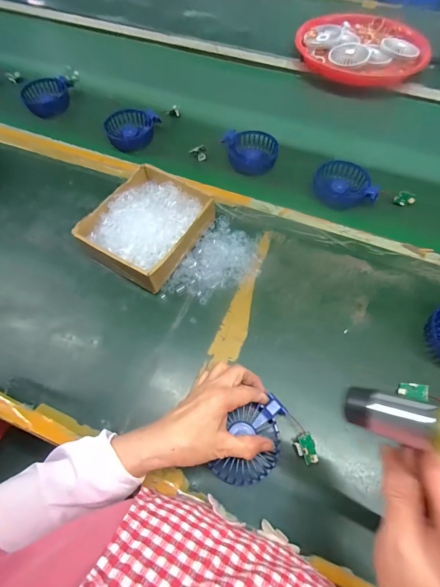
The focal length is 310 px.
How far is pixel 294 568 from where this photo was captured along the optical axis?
0.257 metres

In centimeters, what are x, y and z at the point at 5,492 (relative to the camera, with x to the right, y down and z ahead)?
(-20.2, 18.7, 29.6)

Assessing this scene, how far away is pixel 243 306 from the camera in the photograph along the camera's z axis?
43.9 cm

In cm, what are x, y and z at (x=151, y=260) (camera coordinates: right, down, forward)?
(-9.2, -4.4, 42.2)

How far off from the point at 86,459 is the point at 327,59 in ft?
2.826

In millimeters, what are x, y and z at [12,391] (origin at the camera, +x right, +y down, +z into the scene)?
(-263, 124, 399)

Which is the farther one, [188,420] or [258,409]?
[258,409]

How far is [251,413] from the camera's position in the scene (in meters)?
0.349

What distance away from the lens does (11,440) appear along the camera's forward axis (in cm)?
96.1

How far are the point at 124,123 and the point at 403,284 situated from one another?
54.8 centimetres

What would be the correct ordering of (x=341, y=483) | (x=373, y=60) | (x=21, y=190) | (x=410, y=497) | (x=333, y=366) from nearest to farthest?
1. (x=410, y=497)
2. (x=341, y=483)
3. (x=333, y=366)
4. (x=21, y=190)
5. (x=373, y=60)

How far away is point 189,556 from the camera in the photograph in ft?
0.767

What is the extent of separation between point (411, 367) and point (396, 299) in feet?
0.309

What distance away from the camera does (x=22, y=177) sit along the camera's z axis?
574 mm

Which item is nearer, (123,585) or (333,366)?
(123,585)

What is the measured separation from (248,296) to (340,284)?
5.21 inches

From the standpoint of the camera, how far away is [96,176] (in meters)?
0.547

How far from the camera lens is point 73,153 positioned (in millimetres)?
571

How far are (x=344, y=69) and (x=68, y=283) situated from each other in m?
0.722

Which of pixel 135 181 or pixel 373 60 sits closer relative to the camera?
pixel 135 181

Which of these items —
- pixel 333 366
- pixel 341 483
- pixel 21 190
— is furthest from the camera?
pixel 21 190

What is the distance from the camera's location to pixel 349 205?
508mm

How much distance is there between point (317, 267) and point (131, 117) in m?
0.441
